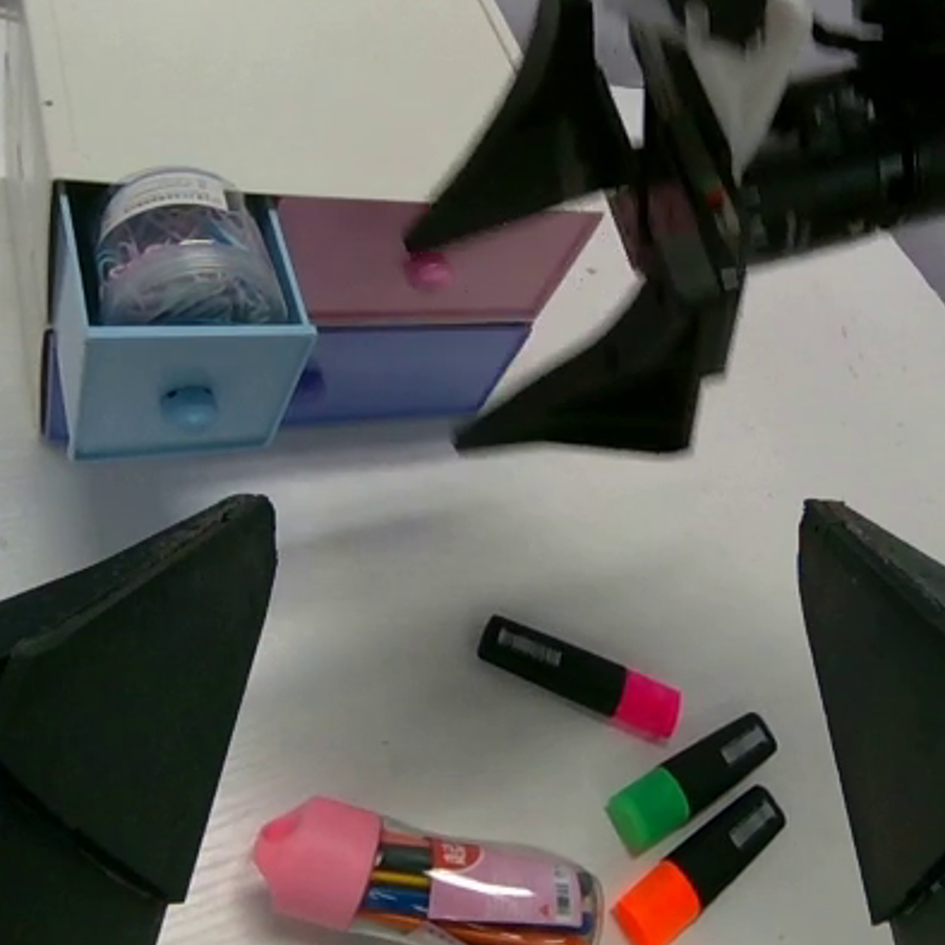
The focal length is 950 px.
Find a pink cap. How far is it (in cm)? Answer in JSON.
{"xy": [313, 855], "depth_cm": 34.0}
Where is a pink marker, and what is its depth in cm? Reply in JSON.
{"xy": [596, 682], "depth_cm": 45.9}
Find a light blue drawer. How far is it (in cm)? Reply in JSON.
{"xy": [147, 387], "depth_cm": 32.0}
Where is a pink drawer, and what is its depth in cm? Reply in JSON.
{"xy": [339, 238], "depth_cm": 38.8}
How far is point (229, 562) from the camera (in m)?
0.132
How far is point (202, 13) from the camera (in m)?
0.394
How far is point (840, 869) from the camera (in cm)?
47.6
